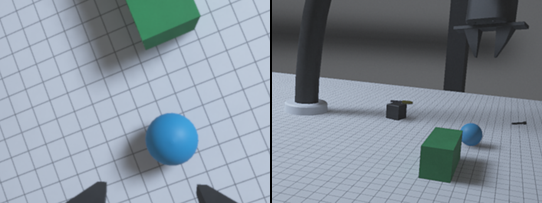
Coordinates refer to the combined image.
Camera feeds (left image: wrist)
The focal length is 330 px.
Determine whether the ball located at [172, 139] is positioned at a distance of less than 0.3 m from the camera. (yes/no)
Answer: yes
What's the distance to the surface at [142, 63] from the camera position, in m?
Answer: approximately 0.270 m
